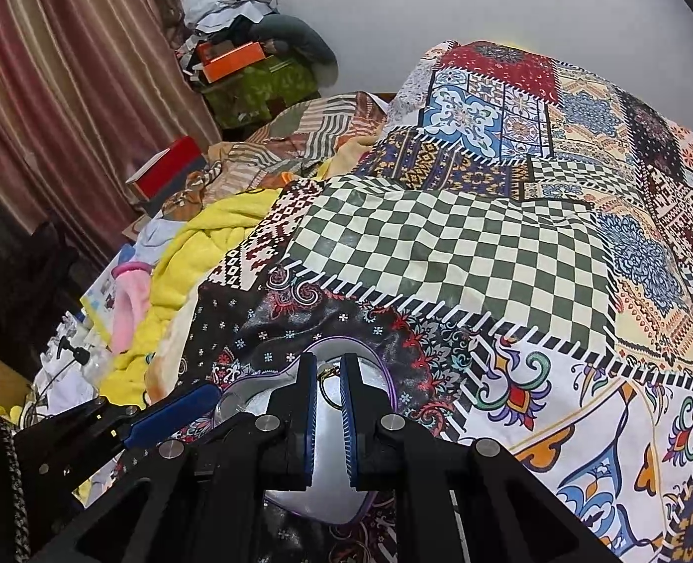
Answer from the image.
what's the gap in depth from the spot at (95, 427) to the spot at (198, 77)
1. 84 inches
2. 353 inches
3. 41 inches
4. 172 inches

3

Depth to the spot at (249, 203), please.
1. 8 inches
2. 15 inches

2

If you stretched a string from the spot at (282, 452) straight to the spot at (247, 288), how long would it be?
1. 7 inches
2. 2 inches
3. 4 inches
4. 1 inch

1

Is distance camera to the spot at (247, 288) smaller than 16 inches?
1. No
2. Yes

2

